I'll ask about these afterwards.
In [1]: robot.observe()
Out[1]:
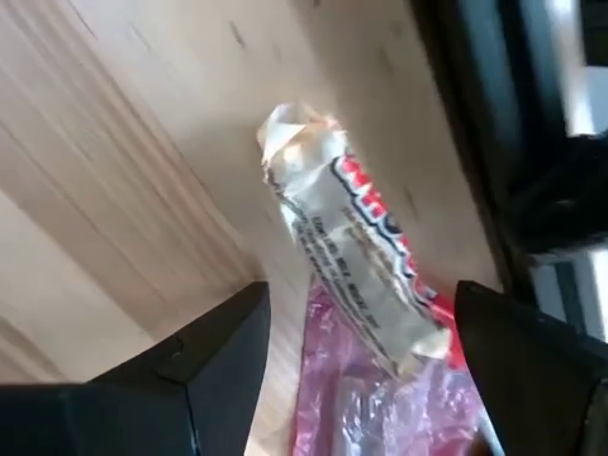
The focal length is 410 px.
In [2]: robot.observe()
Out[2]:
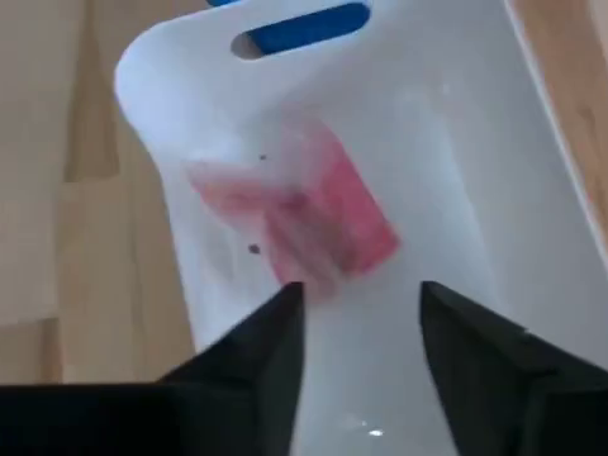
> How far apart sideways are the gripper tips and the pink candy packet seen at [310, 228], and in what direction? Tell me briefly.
Just about 20 mm to the left.
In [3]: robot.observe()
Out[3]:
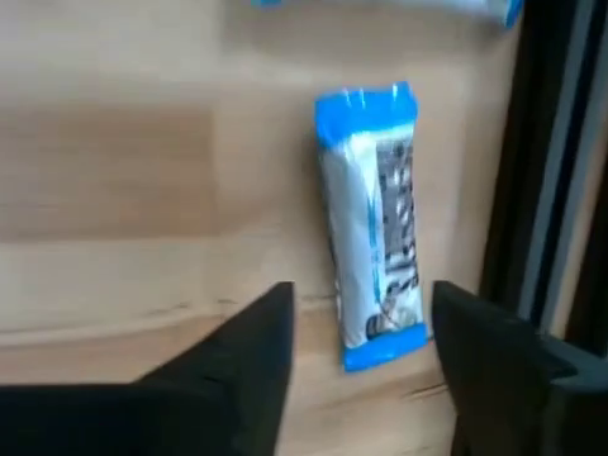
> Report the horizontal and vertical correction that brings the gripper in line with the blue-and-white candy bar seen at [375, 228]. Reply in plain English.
Needs 3 mm to the right and 11 mm up to point at the blue-and-white candy bar seen at [375, 228].
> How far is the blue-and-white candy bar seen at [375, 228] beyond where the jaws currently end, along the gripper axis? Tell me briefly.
22 mm forward.
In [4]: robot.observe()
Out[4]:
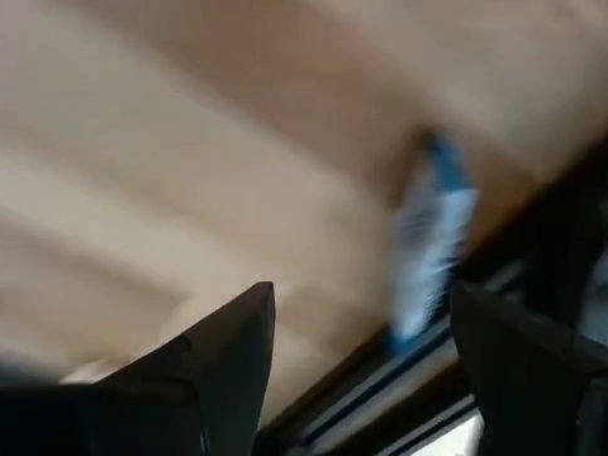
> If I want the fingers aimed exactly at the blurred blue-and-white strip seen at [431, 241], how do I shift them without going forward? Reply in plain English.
Needs 24 mm to the right and 2 mm up to point at the blurred blue-and-white strip seen at [431, 241].
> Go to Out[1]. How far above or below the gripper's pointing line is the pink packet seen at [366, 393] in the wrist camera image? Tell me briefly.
Looks like 38 mm down.
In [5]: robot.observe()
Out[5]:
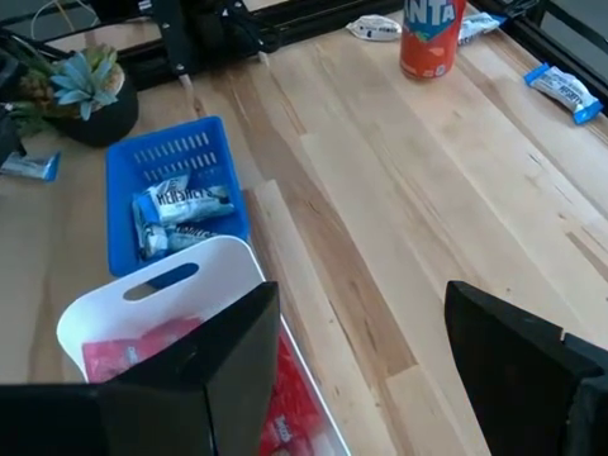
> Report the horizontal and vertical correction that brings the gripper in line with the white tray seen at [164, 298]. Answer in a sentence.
I'd say 140 mm to the left and 108 mm down.
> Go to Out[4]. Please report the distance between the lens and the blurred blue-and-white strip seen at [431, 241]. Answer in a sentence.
The blurred blue-and-white strip seen at [431, 241] sits about 141 mm away.
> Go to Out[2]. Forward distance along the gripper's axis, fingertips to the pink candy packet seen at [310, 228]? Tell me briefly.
94 mm from the fingertips.
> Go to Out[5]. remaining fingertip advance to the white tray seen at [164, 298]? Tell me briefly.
Around 183 mm to go.
